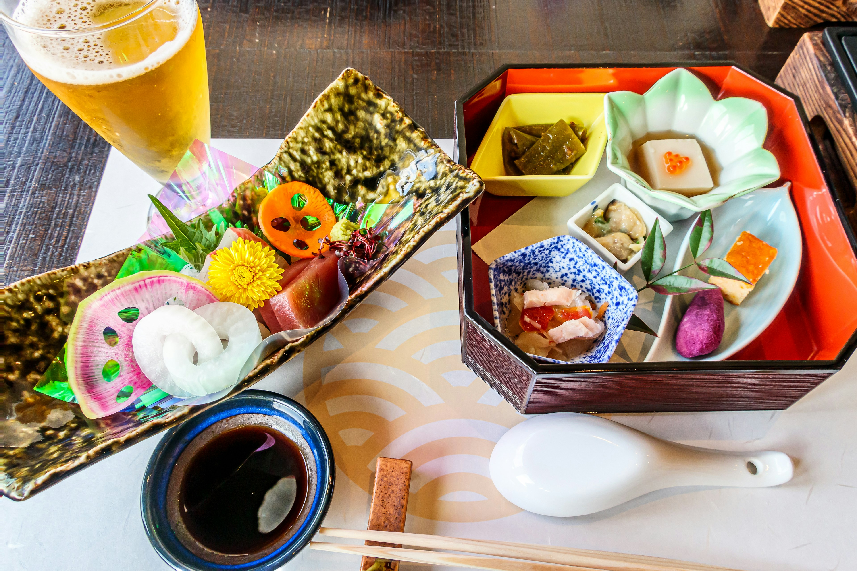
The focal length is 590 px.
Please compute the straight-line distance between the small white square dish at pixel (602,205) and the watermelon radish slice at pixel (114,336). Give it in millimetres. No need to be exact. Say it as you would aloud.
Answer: two hundred twenty-nine millimetres
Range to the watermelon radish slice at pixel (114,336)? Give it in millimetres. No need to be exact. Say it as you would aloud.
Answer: two hundred forty-one millimetres
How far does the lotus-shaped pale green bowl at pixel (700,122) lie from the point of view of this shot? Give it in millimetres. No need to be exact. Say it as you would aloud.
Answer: three hundred twelve millimetres
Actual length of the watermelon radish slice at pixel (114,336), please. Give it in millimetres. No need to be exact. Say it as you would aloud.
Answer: sixty-four millimetres
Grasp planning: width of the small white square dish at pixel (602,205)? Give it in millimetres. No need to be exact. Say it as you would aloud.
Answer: forty-two millimetres
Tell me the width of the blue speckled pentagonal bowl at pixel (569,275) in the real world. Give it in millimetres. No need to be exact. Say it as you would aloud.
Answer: sixty-six millimetres
